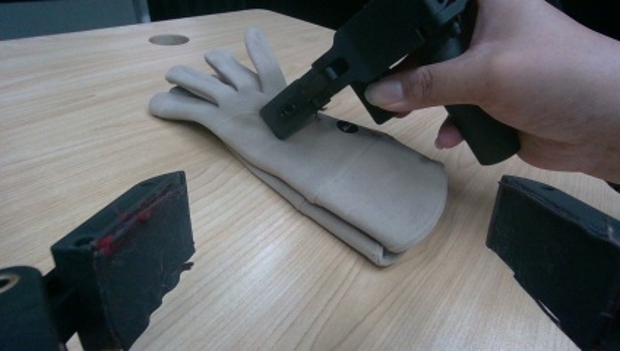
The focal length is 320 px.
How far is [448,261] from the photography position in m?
0.172

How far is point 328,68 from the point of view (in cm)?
16.0

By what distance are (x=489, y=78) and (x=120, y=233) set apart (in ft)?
0.485

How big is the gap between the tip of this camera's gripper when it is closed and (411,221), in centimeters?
7.1

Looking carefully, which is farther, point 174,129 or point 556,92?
point 174,129

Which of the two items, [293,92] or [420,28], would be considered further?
[293,92]

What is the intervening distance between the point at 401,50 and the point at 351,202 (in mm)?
80

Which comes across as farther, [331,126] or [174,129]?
[174,129]

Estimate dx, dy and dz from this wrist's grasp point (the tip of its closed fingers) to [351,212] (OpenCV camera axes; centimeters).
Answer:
(1.2, 1.3, 5.6)

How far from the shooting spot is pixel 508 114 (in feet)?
0.469

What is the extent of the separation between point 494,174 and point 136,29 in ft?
1.557

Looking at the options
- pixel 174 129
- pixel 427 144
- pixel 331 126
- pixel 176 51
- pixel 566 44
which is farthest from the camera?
pixel 176 51

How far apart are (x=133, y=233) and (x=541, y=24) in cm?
16.7

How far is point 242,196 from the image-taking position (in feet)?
0.643

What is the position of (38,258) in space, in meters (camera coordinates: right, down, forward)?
(-0.128, 0.039, 0.149)

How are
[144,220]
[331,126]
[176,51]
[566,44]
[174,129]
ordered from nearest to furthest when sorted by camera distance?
[144,220]
[566,44]
[331,126]
[174,129]
[176,51]

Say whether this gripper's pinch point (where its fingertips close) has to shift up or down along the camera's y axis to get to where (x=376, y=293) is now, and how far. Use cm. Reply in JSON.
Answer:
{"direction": "down", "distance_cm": 5.0}

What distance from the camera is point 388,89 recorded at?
163 mm

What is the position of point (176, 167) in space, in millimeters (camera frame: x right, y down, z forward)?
(-88, -5, 211)

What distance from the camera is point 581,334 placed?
6.5cm

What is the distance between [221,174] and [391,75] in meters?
0.122

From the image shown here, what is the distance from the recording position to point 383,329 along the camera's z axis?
0.454ft

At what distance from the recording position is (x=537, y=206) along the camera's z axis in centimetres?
7.4

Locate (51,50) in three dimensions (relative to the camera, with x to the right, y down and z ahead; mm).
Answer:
(-287, -139, 351)

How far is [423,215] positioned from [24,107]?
310 millimetres

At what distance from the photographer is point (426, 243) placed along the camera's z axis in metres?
0.181

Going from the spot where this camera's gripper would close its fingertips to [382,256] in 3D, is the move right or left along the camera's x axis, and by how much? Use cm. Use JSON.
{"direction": "right", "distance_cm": 2.7}
